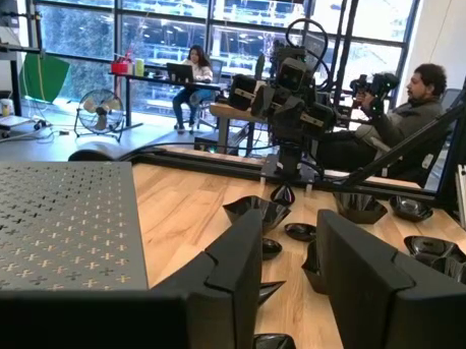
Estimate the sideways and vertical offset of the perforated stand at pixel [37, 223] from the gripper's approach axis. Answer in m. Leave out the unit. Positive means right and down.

[-0.162, 0.054]

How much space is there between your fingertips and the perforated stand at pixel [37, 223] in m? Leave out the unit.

0.197

